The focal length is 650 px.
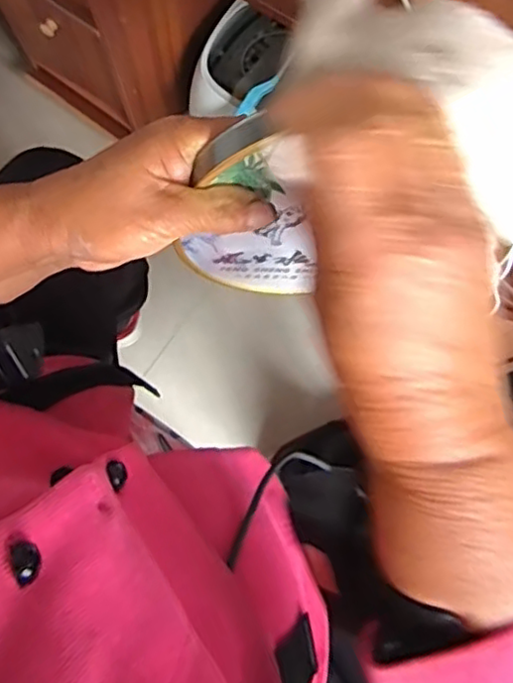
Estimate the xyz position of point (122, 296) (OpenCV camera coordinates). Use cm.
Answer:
(-19.6, -6.9, 93.2)

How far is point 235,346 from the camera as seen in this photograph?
1.047 m

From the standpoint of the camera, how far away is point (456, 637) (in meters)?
0.256

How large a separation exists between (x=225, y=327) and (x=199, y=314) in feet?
0.153

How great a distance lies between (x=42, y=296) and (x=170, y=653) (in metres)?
0.702

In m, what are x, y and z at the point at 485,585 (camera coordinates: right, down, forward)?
(0.077, 0.080, 0.250)

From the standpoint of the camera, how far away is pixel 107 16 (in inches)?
28.69

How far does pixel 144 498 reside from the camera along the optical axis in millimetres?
348

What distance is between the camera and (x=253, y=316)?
1.047 meters

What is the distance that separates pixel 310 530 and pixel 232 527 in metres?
0.136

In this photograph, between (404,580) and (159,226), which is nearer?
(404,580)

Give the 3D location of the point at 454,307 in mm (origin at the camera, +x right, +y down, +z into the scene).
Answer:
(68, -14, 231)

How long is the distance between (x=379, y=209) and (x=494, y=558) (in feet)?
0.419

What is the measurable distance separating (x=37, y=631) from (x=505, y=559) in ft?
0.527

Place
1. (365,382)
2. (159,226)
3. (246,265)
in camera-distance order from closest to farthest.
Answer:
(365,382), (159,226), (246,265)

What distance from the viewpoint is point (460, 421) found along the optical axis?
245 millimetres

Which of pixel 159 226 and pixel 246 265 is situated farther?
pixel 246 265

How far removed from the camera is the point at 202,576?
1.148 feet

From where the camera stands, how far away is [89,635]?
0.249 metres

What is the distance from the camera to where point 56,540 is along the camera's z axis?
0.848ft

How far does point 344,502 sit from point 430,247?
128mm

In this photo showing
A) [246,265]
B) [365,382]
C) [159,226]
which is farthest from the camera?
[246,265]
